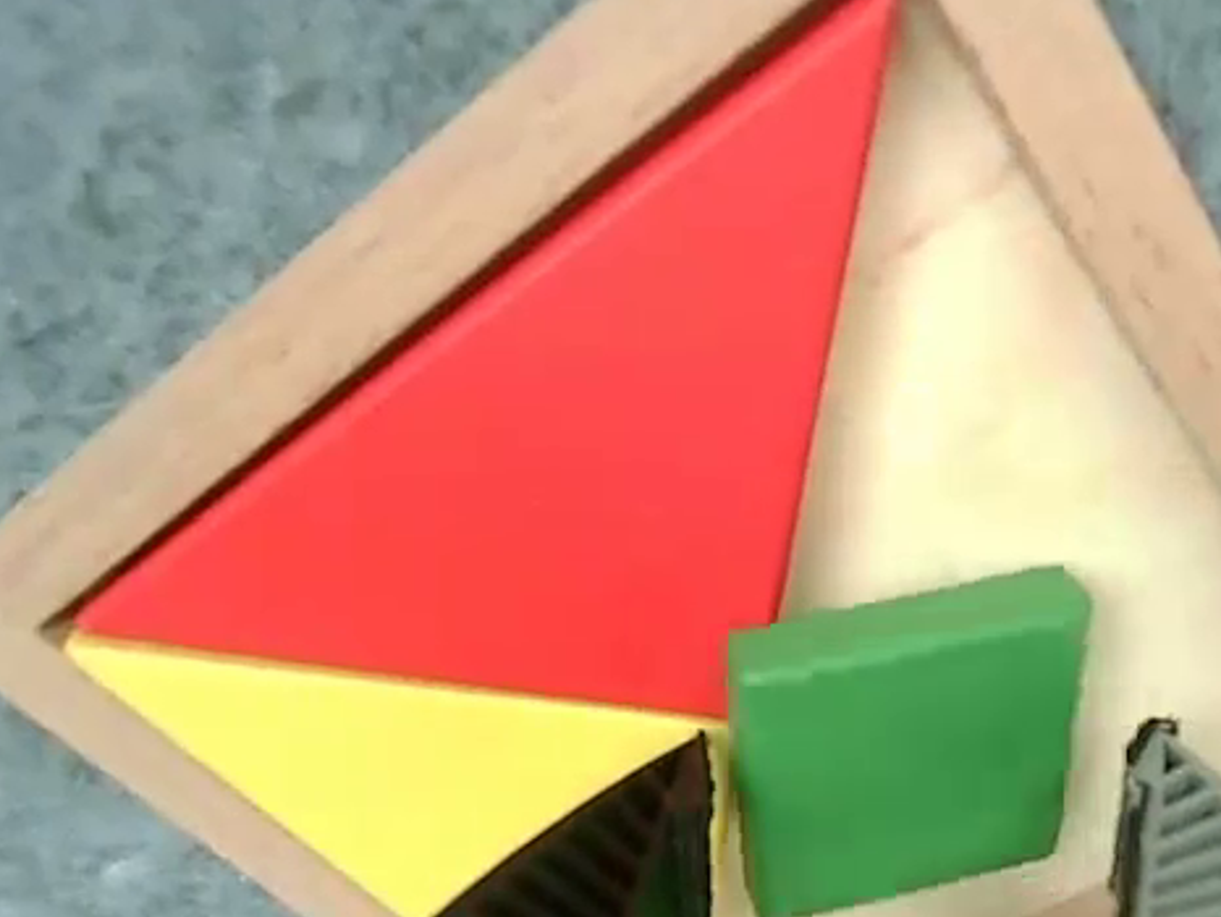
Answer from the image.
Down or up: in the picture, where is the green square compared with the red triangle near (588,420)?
Down.
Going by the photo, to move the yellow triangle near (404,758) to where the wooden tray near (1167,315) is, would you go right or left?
Right.
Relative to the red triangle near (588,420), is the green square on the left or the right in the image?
Right.
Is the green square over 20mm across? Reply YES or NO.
YES.
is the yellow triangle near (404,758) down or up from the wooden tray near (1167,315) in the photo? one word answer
Down.
